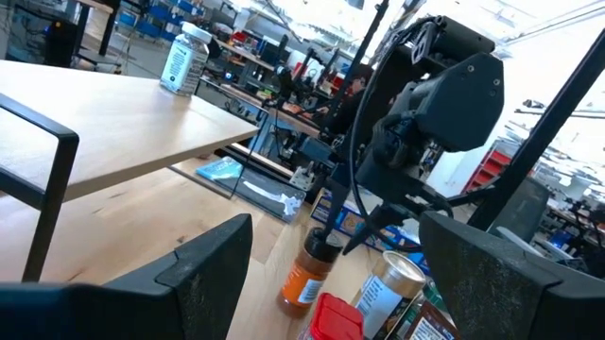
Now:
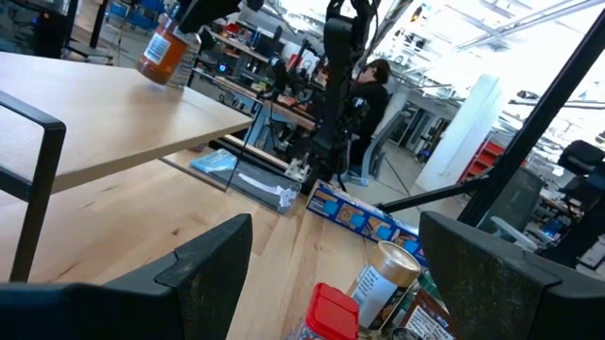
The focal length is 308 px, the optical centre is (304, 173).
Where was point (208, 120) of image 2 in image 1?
[215, 128]
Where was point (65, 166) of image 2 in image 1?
[77, 175]
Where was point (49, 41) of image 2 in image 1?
[60, 49]
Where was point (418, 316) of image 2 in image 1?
[423, 328]
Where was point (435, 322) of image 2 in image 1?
[440, 335]
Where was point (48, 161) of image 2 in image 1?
[61, 170]
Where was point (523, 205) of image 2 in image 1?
[529, 215]
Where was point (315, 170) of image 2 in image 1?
[320, 178]
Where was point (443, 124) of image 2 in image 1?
hidden
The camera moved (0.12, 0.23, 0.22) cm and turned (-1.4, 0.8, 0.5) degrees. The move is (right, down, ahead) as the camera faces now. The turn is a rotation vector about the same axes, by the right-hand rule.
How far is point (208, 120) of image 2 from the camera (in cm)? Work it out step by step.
Same point in image 1: (215, 128)
Lens distortion: small
With the camera's turn undone = (215, 128) rotated by (1.4, -0.8, -0.5) degrees = (210, 121)
Disparity in x = 210 - 208 = 2 px, too small to triangulate
Depth by eye: about 41.5 cm
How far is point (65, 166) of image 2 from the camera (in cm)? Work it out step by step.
Same point in image 1: (77, 175)
Lens distortion: small
With the camera's turn undone = (77, 175) rotated by (1.4, -0.8, -0.5) degrees = (70, 169)
Disparity in x = 70 - 65 = 5 px, too small to triangulate
Depth by eye: about 17.7 cm
